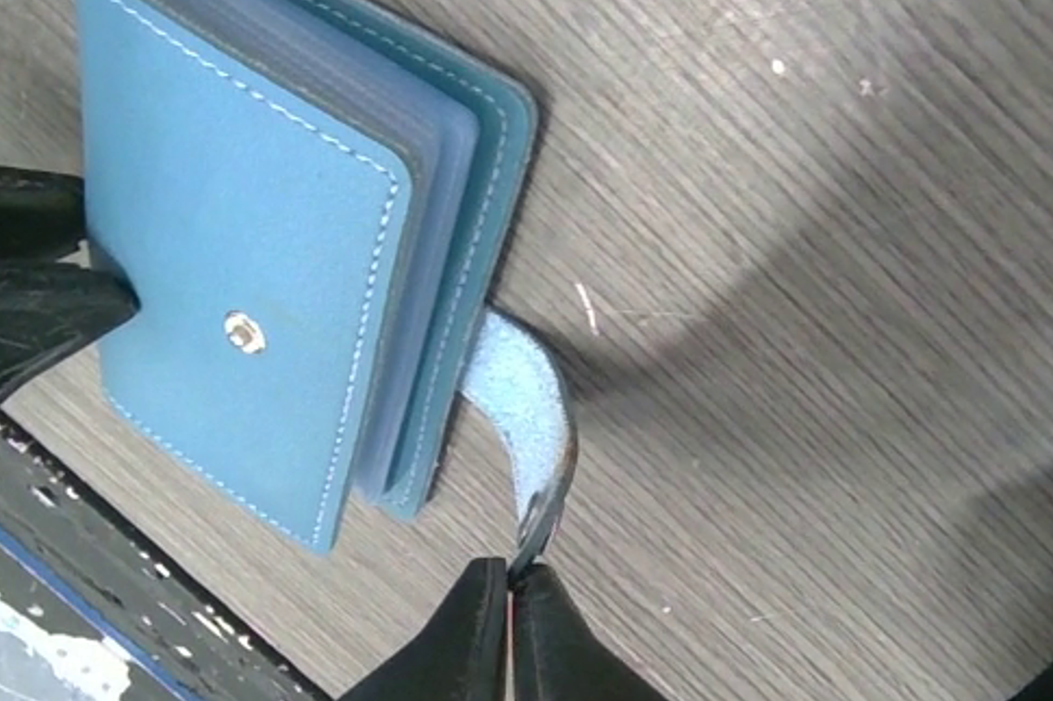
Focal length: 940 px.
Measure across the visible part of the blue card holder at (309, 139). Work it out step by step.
Physical span: about 7.5 cm
Opposite edges: (87, 189), (485, 304)
Apparent span = sqrt((485 - 87)^2 + (304 - 189)^2) = 414 px
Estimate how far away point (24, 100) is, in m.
0.19
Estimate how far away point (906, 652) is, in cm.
17.5
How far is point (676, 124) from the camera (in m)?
0.14
